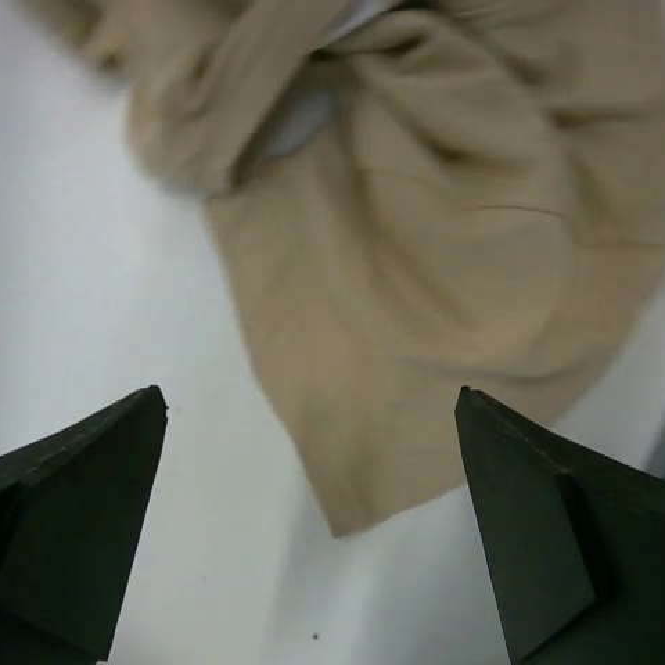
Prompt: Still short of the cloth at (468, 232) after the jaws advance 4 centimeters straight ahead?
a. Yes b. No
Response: a.

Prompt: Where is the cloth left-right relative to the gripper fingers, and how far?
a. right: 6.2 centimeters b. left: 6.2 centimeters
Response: a.

